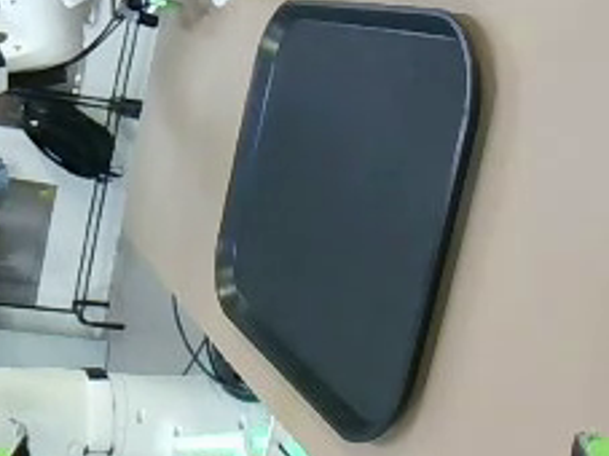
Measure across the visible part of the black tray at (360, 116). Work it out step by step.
Physical span ≈ 26.4 cm
Edges: (303, 393), (384, 7)
Span in the image = sqrt((384 - 303)^2 + (393 - 7)^2) = 394 px
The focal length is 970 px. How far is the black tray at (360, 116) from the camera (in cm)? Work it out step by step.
Depth = focal length * physical span / span in the image = 970 * 26.4 / 394 = 65.0 cm
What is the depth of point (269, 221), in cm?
77.0
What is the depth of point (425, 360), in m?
0.538
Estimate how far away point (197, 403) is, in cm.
108.2
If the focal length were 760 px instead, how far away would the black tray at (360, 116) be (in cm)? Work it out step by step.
Depth = focal length * physical span / span in the image = 760 * 26.4 / 394 = 50.9 cm
